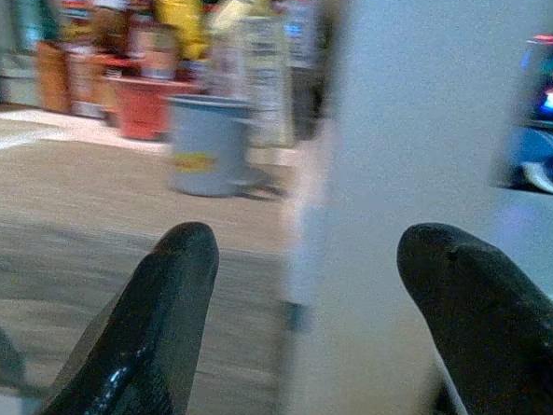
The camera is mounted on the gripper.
For this image, is the white pillar at 401,126 less than 500 millimetres away from the camera?
A: No
B: Yes

B

Looking at this photo, is point 450,328 farther from the camera than point 456,217?
A: Yes
B: No

B

If I'm looking through this camera, how far away is point 40,204?
A: 499 millimetres
B: 283 millimetres

B

Check whether the distance from the camera to point 98,296 exceeds 440 millimetres.
A: Yes
B: No

B

Please report the distance between the lens and point 162,214.
A: 153 millimetres
B: 287 millimetres
C: 538 millimetres

B

Need depth of point 88,227 from the camera.
A: 257 millimetres
B: 553 millimetres
C: 119 millimetres

A

